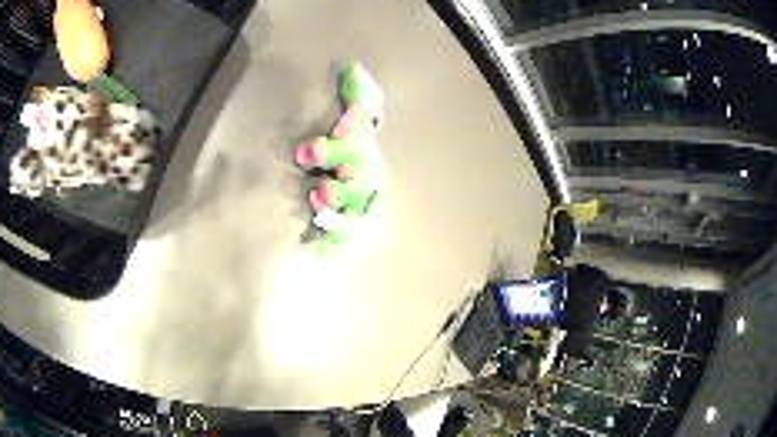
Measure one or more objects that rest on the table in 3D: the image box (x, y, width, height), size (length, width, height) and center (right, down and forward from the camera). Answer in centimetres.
green and pink plush toy: [293, 63, 90, 174], [24.4, 12.5, 7.2], [-6.5, -10.3, 36.2] cm

